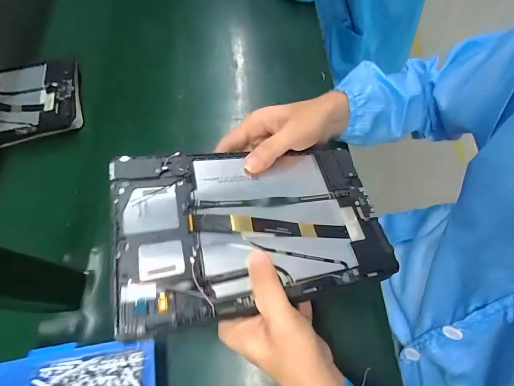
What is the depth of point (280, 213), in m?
0.266
